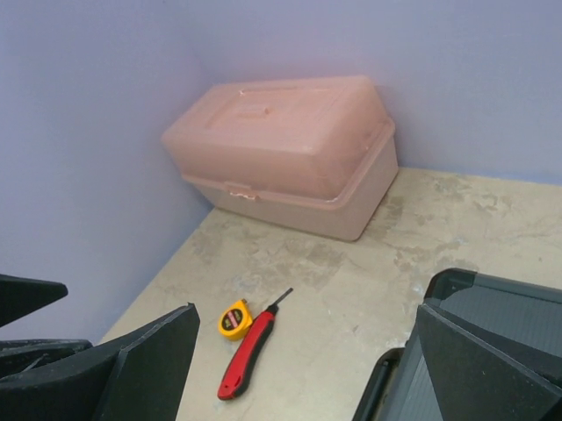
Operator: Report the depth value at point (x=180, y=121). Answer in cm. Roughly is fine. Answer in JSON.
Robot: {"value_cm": 79}
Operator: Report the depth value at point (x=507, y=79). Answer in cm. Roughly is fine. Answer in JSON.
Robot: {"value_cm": 49}
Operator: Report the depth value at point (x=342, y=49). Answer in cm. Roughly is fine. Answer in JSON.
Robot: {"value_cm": 61}
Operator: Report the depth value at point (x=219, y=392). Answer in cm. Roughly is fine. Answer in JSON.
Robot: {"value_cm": 55}
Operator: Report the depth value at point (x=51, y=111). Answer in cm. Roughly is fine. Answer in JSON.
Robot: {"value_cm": 68}
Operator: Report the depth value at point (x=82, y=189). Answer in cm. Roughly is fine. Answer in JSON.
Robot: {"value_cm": 73}
